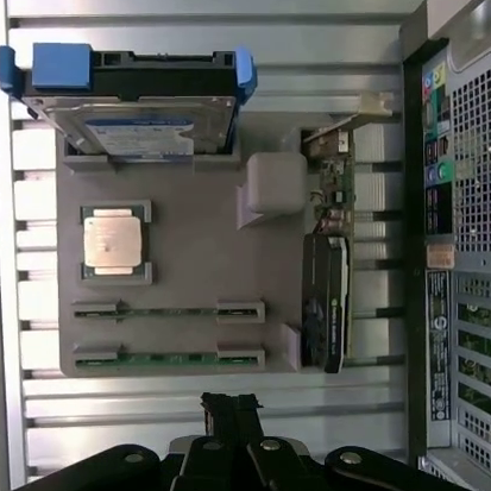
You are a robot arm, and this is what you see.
In this image, is the square silver processor chip at <113, 230> narrower than 3 cm? Answer yes or no.
=> No.
closest to cam between the square silver processor chip at <113, 230> and the hard drive at <126, 106>?
=> The hard drive.
